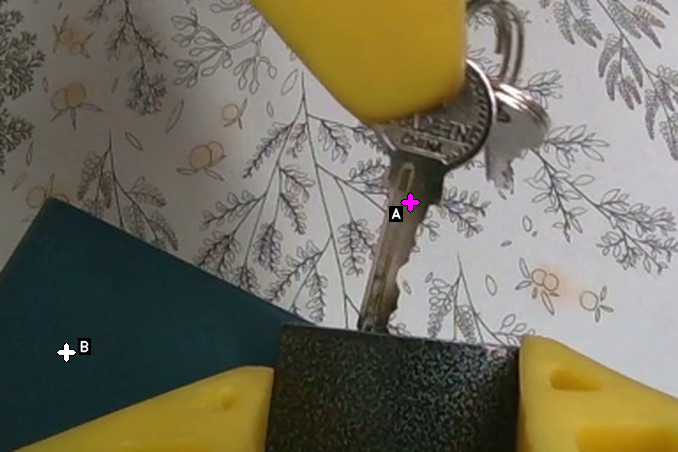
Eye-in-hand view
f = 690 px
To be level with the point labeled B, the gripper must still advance 1.3 cm.
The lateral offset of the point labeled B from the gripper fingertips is 5.0 cm to the left.
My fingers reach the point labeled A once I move 0.3 cm to the right, 2.3 cm up and 1.1 cm forward.
